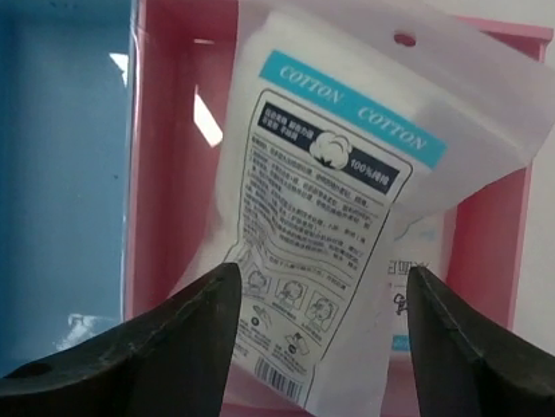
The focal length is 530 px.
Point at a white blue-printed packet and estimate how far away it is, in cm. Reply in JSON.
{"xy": [376, 109], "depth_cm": 15.1}
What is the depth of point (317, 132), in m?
0.152
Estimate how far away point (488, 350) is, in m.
0.086
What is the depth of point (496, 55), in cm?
16.4
